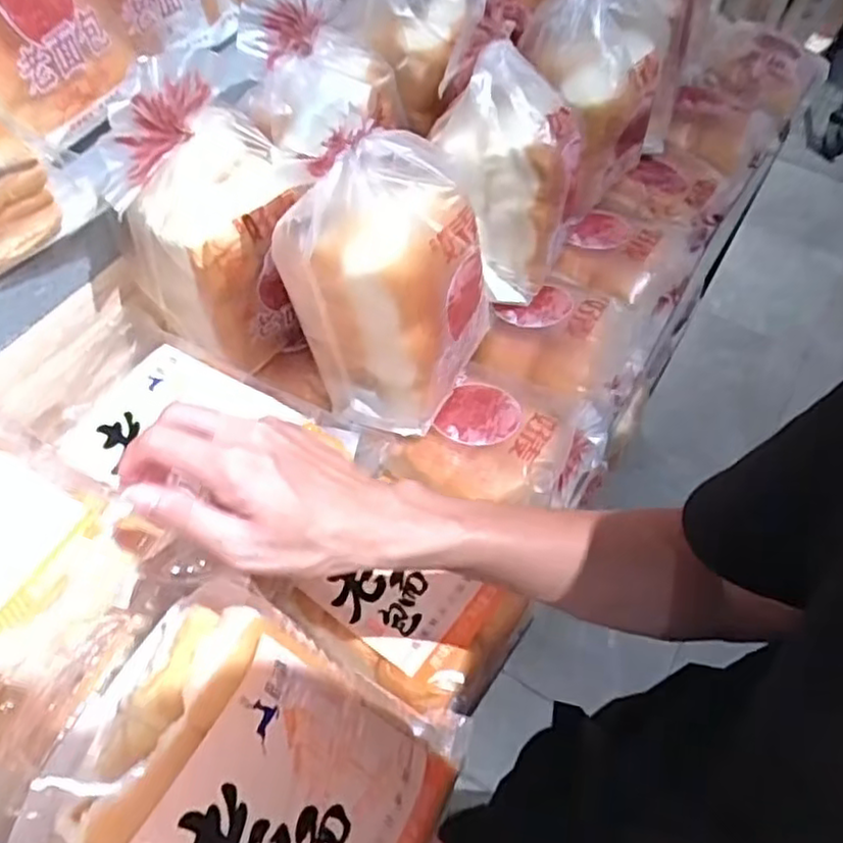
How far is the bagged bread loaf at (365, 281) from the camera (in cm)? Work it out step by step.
Edges: (379, 129), (379, 429)
Actual size ≈ 23.5 cm
Size in the image = 429 - 129 = 300 px
Focal length ≈ 710 px
Depth = focal length · actual size / size in the image = 710 · 23.5 / 300 = 55.6 cm
